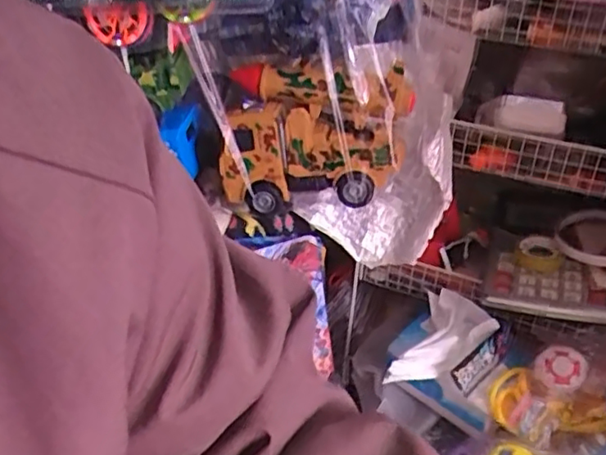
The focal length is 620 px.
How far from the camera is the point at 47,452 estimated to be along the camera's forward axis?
0.652 feet

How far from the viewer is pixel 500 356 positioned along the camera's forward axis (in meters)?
0.584

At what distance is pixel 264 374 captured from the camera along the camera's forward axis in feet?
0.857

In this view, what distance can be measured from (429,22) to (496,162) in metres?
0.139

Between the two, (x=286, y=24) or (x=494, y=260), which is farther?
(x=494, y=260)

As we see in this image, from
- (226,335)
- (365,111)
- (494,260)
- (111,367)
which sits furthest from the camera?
(494,260)

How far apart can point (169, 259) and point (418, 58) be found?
0.333 meters

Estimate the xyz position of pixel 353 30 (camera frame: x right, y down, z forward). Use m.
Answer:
(0.034, -0.133, 0.423)

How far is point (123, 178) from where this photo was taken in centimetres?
20.3

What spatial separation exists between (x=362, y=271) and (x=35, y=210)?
513 mm

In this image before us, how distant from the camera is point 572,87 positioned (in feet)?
1.750

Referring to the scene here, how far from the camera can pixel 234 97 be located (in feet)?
1.631

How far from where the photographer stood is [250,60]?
19.00 inches

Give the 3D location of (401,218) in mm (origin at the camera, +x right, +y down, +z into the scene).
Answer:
(89, -8, 563)

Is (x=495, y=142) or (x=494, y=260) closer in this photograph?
(x=495, y=142)

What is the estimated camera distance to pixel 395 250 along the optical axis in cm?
56.6

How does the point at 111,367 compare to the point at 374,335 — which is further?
the point at 374,335

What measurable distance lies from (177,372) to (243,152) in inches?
10.77

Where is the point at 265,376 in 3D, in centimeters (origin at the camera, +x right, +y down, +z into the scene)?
(-1.6, 6.2, 26.1)

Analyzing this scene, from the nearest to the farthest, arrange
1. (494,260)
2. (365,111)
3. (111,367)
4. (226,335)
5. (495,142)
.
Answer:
(111,367), (226,335), (365,111), (495,142), (494,260)

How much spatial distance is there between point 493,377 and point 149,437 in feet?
1.347

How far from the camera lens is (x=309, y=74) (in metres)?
0.476
